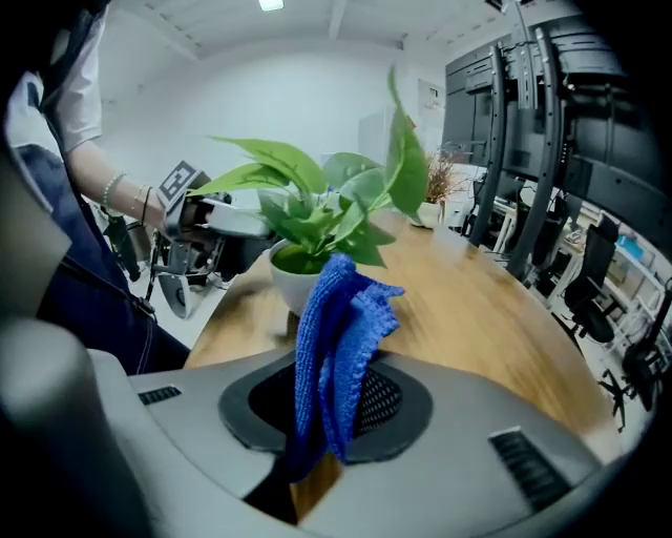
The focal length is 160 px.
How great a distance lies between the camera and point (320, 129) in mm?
1528

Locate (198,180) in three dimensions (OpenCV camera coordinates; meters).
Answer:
(-0.167, -0.110, 0.148)

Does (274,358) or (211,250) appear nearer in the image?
(274,358)

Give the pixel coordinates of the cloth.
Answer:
(333, 337)

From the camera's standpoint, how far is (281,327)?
7.50 inches

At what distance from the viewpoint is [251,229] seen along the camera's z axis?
16.0 centimetres

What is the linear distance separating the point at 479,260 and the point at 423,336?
308 mm

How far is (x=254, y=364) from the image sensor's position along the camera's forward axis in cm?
7.0

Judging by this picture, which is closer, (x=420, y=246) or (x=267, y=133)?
(x=420, y=246)

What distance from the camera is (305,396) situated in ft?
0.229

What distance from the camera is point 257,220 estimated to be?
15.5cm

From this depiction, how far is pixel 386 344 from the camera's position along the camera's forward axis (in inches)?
6.60

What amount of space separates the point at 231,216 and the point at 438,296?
305 mm

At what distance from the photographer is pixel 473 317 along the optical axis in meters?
0.183

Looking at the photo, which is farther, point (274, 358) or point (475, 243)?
point (475, 243)

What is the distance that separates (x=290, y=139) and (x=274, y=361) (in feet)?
7.341

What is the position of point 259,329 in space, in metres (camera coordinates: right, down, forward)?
(-0.094, 0.079, 0.187)

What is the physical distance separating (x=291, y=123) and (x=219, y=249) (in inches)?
83.53

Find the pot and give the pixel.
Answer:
(289, 278)
